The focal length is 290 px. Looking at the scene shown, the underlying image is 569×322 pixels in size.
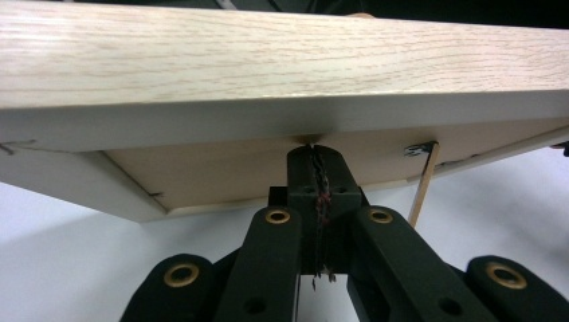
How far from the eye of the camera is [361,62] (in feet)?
0.24

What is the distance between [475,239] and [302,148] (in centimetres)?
23.6

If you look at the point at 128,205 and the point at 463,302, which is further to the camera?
the point at 128,205

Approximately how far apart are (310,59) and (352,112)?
1.8 centimetres

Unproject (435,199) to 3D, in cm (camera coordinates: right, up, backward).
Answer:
(14.8, -3.7, -28.5)

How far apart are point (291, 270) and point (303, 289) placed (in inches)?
6.79

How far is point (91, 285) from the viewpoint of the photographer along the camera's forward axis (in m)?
0.19

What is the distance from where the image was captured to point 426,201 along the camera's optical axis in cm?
28.1

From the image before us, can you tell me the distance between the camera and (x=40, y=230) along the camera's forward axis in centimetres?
20.5

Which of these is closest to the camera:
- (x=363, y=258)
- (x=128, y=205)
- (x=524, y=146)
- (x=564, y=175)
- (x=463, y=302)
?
(x=463, y=302)

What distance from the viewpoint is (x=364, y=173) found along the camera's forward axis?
0.738 ft

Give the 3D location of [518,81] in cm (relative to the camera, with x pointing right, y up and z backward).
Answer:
(6.6, 2.3, -8.2)

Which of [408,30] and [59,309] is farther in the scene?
[59,309]

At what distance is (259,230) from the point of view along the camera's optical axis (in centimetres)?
6.8

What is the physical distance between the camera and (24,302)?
179 mm

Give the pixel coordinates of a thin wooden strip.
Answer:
(423, 184)

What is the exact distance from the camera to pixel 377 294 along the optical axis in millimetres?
69
